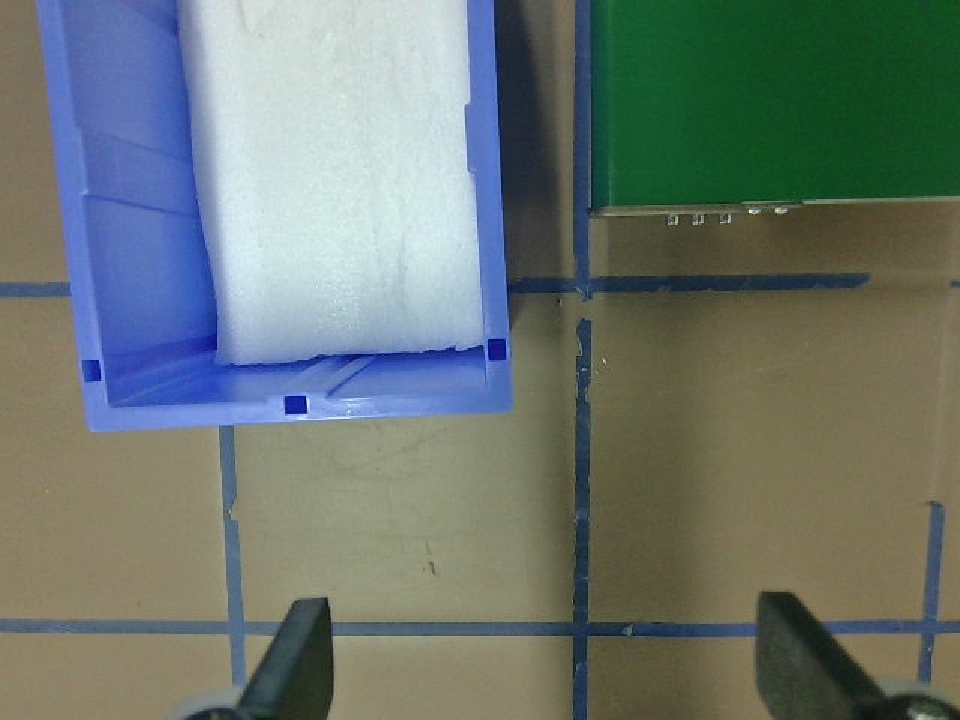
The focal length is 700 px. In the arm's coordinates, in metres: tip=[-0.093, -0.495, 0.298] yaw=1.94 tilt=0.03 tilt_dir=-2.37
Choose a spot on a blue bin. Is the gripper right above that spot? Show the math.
Blue bin: at (144, 306)
Going straight down, the gripper lands at: (512, 410)
Offset right in the picture ≈ -0.190 m
Offset up in the picture ≈ 0.072 m
Picture right, in the arm's axes = (cos(yaw), sin(yaw)) = (cos(1.94), sin(1.94)) = (-0.361, 0.933)
Picture up, in the arm's axes = (-sin(yaw), cos(yaw)) = (-0.933, -0.361)
Move = offset right · picture right + offset up · picture up = -0.190 · (-0.361, 0.933) + 0.072 · (-0.933, -0.361) = (0.001, -0.203) m
Goal = tip + move = (-0.093, -0.495) + (0.001, -0.203) = (-0.092, -0.698) m
Distance to move = √(0.001² + (-0.203)²) = 0.203 m
Lined up (within 0.02 m)? 0.203 ≥ 0.02, so no
